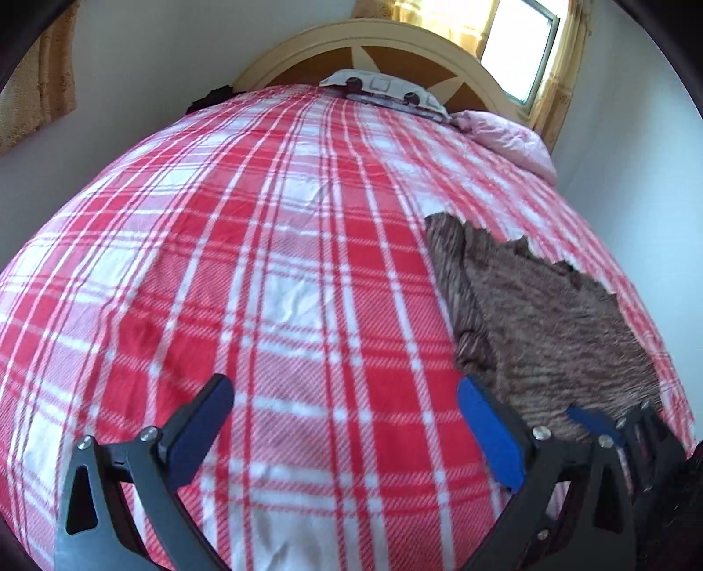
> Report the depth value at the point at (x=437, y=266). Use centimeters. Digits only.
23.1
> Locate a red plaid bedspread with one point. If it isn't there, say 'null'.
(x=272, y=280)
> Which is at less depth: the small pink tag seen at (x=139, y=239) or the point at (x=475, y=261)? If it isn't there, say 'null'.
null
> In this picture, how far from the camera is the point at (x=237, y=364), in centimeters? Digits only.
14.8
